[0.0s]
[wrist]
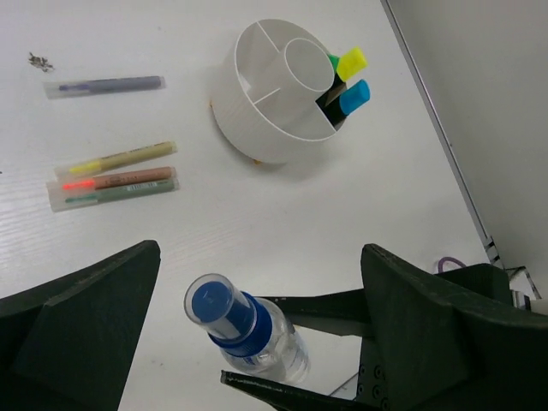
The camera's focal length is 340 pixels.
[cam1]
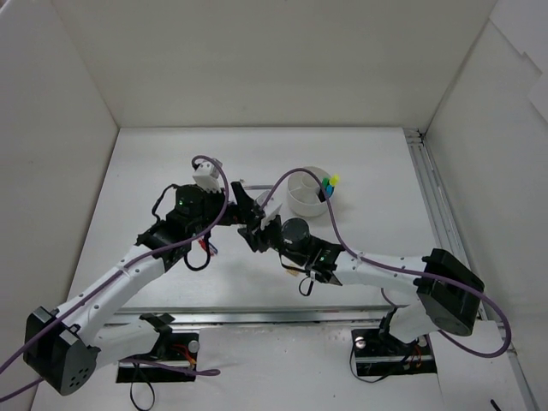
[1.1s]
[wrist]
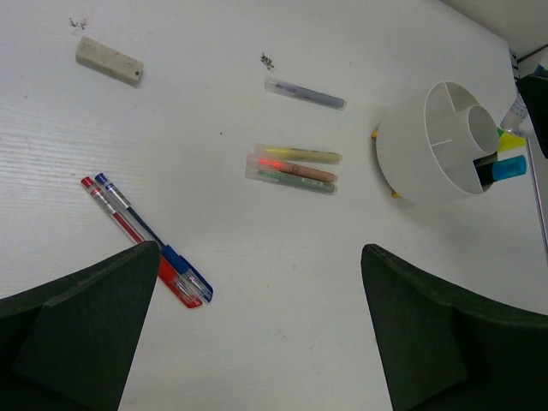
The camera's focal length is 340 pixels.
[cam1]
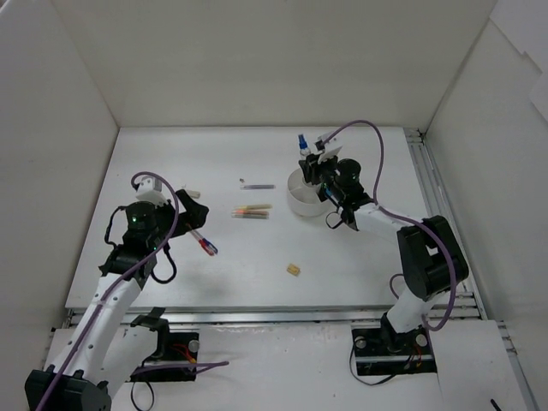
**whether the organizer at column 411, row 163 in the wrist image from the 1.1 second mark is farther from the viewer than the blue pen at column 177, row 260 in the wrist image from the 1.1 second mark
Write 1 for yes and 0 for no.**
1

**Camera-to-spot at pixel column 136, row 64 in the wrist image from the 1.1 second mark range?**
The depth is 31.2 cm.

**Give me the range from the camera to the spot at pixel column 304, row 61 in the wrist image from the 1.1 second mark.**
43.1 cm.

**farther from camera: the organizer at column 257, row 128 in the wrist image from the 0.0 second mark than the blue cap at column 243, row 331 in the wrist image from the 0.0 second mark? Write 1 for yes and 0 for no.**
1

